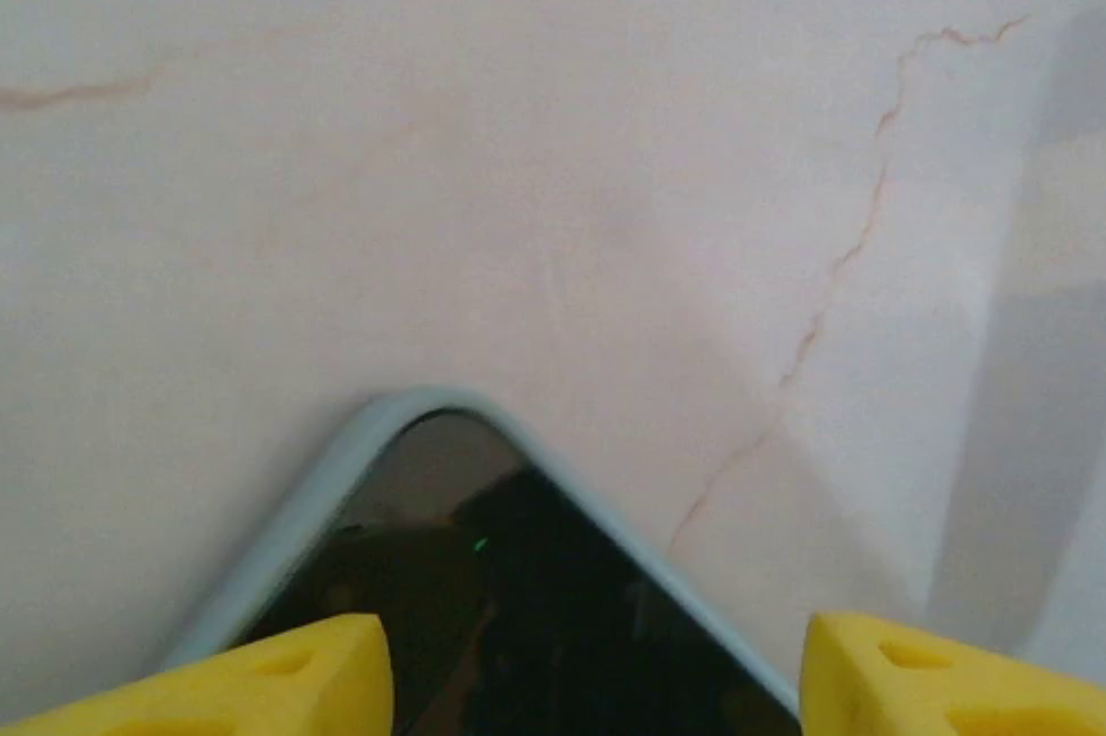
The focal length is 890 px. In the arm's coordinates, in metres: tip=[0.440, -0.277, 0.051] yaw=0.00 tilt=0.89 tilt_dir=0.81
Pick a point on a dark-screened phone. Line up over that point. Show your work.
Dark-screened phone: at (536, 669)
Going straight down, the gripper lands at: (469, 626)
Offset right in the image ≈ 0.011 m
Offset up in the image ≈ -0.007 m
Image right, in the arm's axes = (cos(yaw), sin(yaw)) = (cos(0.00), sin(0.00)) = (1.000, 0.000)
Image up, in the arm's axes = (-sin(yaw), cos(yaw)) = (0.000, 1.000)
Move = offset right · image right + offset up · image up = 0.011 · (1.000, 0.000) + (-0.007) · (0.000, 1.000) = (0.011, -0.007) m
Target = tip + move = (0.440, -0.277) + (0.011, -0.007) = (0.451, -0.284) m
Distance to move = √(0.011² + (-0.007)²) = 0.013 m
Lined up before moving (within 0.02 m)? 0.013 < 0.02, so yes
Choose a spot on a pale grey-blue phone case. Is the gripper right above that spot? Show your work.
Pale grey-blue phone case: at (411, 400)
Going straight down, the gripper lands at: (469, 626)
Offset right in the image ≈ -0.006 m
Offset up in the image ≈ 0.029 m
Image right, in the arm's axes = (cos(yaw), sin(yaw)) = (cos(0.00), sin(0.00)) = (1.000, 0.000)
Image up, in the arm's axes = (-sin(yaw), cos(yaw)) = (0.000, 1.000)
Move = offset right · image right + offset up · image up = -0.006 · (1.000, 0.000) + 0.029 · (0.000, 1.000) = (-0.006, 0.029) m
Target = tip + move = (0.440, -0.277) + (-0.006, 0.029) = (0.434, -0.248) m
Distance to move = √((-0.006)² + 0.029²) = 0.030 m
Lined up (within 0.02 m)? 0.030 ≥ 0.02, so no
